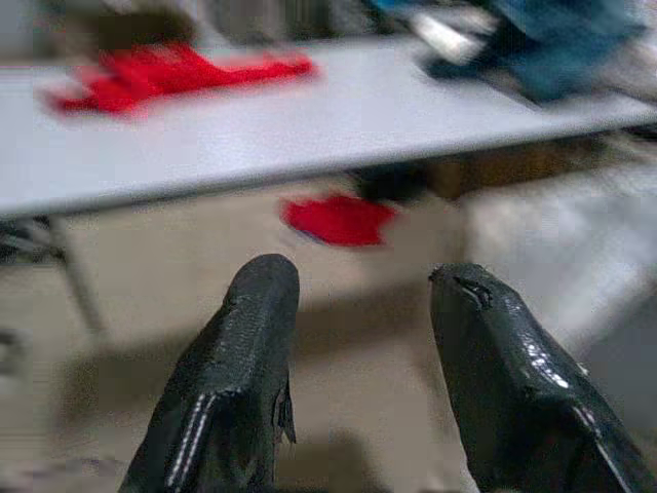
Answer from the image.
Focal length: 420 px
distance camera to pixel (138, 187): 15 inches
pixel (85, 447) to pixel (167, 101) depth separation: 10 inches
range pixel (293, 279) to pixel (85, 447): 40 inches
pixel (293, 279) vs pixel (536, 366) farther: pixel (293, 279)
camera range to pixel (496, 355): 3 inches
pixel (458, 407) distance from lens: 3 inches
